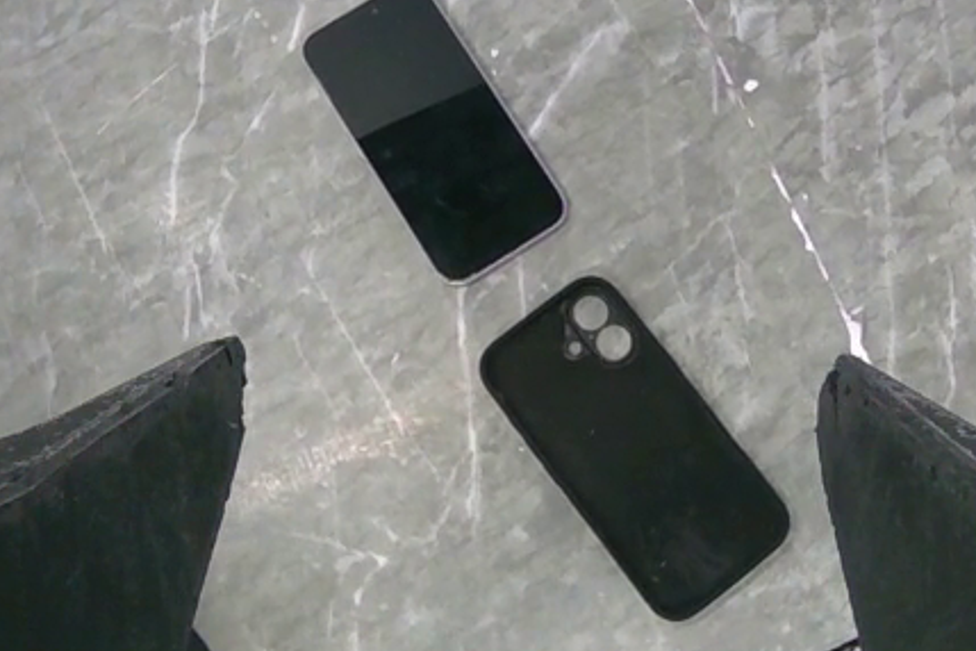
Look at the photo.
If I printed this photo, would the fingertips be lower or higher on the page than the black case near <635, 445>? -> Higher.
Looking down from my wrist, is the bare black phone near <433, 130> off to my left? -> Yes.
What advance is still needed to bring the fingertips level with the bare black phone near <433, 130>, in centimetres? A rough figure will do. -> 27 centimetres.
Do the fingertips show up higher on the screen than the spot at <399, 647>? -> Yes.
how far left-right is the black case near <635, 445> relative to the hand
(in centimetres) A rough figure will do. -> Right by 3 centimetres.
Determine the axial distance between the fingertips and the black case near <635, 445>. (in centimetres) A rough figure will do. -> 14 centimetres.
